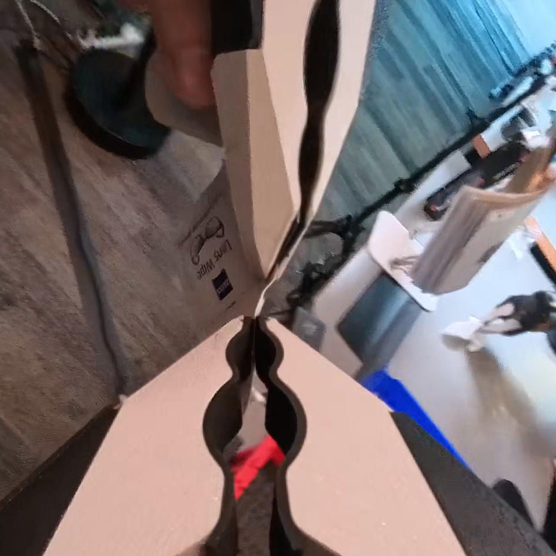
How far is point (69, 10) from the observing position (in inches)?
73.22

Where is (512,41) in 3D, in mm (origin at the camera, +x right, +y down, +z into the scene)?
(2322, -2268, 5379)

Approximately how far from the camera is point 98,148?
1.669m

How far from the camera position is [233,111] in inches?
5.31

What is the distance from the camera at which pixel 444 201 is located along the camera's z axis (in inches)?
49.83

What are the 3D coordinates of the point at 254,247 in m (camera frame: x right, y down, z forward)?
(-0.008, -0.008, 0.150)

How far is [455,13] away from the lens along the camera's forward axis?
15.047 ft

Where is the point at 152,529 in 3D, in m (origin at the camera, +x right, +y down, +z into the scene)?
(-0.019, 0.038, 0.064)

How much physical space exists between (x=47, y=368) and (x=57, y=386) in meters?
0.057

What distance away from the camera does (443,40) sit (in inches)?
163.52

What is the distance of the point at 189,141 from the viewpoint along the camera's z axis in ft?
6.377

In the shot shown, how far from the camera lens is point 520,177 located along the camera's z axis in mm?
830

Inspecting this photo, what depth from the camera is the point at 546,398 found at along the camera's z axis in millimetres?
1286
